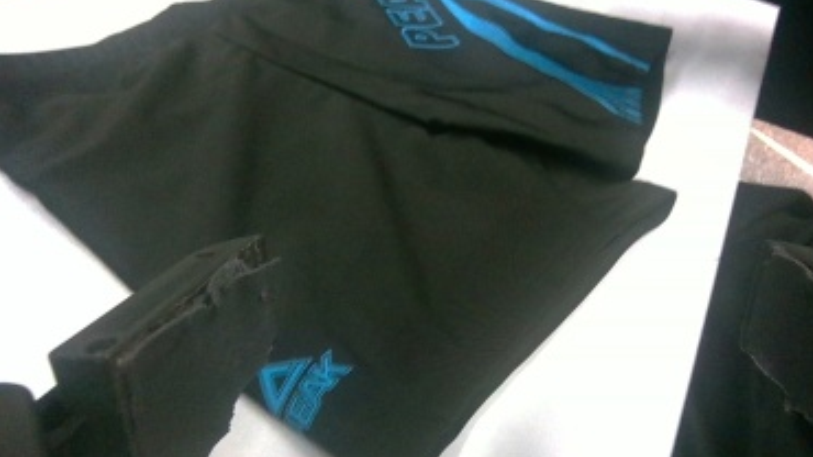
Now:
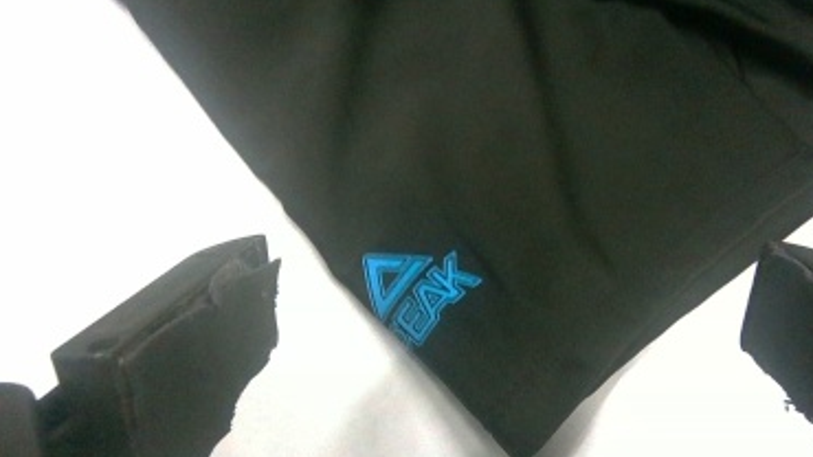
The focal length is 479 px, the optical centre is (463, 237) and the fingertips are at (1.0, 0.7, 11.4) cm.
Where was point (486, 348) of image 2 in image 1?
[359, 419]
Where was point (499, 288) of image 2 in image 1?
[367, 371]
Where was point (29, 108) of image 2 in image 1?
out of view
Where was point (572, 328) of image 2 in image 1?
[428, 391]
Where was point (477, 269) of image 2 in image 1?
[348, 359]
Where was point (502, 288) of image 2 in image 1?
[369, 371]
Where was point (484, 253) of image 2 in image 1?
[353, 346]
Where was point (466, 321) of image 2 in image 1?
[342, 402]
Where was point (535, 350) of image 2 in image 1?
[399, 414]
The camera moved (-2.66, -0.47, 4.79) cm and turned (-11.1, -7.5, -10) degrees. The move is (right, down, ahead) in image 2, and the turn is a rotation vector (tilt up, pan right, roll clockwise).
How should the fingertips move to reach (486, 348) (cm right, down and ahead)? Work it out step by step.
Match in image 1: (359, 419)
Lens distortion: small
With the camera's turn undone = (359, 419) rotated by (11.1, 7.5, 10) degrees = (406, 303)
Parallax in x = 406 - 486 = -80 px
Pixels from centre = 406 - 463 = -57 px
Depth = (focal length * move right - pixels from centre * move ahead) / parallax = (479 * (-2.66) - (-57) * 4.79) / (-80) = (-1274.14 - (-273.03)) / (-80) = -1001.11 / (-80) = 12.5 cm
Right of the camera = (x - centre x) * depth / focal length = (486 - 463) * 12.5 / 479 = 0.6 cm
Down from the camera = (y - centre y) * depth / focal length = (348 - 237) * 12.5 / 479 = 2.9 cm
From the fingertips = (right, down, depth) - fingertips = (0.6, 2.9, 12.5) - (1.0, 0.7, 11.4) = (-0.4, 2.2, 1.1) cm
If I closed now, would that point be between the fingertips? no
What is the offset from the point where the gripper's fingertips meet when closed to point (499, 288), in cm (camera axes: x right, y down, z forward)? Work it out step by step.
Match in image 1: (367, 371)
Lens distortion: small
With the camera's turn undone = (367, 371) rotated by (11.1, 7.5, 10) degrees = (420, 261)
Parallax in x = 420 - 499 = -79 px
Pixels from centre = 420 - 463 = -43 px
Depth = (focal length * move right - pixels from centre * move ahead) / parallax = (479 * (-2.66) - (-43) * 4.79) / (-79) = (-1274.14 - (-205.97)) / (-79) = -1068.17 / (-79) = 13.5 cm
Right of the camera = (x - centre x) * depth / focal length = (499 - 463) * 13.5 / 479 = 1.0 cm
Down from the camera = (y - centre y) * depth / focal length = (288 - 237) * 13.5 / 479 = 1.4 cm
From the fingertips = (right, down, depth) - fingertips = (1.0, 1.4, 13.5) - (1.0, 0.7, 11.4) = (0.0, 0.7, 2.1) cm
If I closed now, would that point be between the fingertips? no
